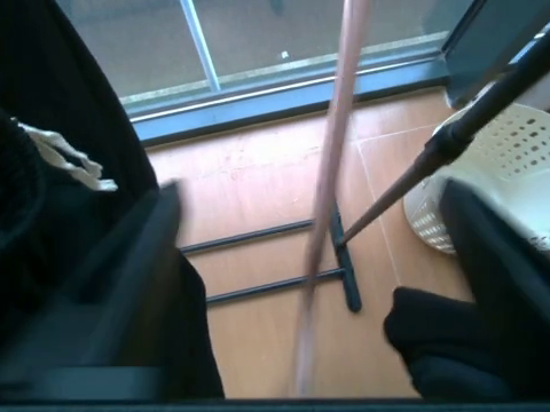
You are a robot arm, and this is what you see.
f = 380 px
<question>Find the real distance, not the image one, between pixel (243, 222) and pixel (392, 176).</question>
<answer>Approx. 0.427 metres</answer>
<question>Please give distance of pixel (251, 391) from pixel (244, 206).</question>
<answer>Approx. 0.498 metres</answer>
<question>How far into the scene is pixel (268, 179), counting from the camera?</question>
<answer>Approx. 1.024 metres</answer>
<question>What's the spatial distance between pixel (268, 179) and pixel (207, 200)?</question>
<answer>Approx. 0.178 metres</answer>
<question>0.5 metres — is pixel (207, 200) closer than that to the camera?</question>
<answer>Nope</answer>
<question>Find the distance between pixel (382, 135) and the camera.</question>
<answer>Approx. 1.035 metres</answer>
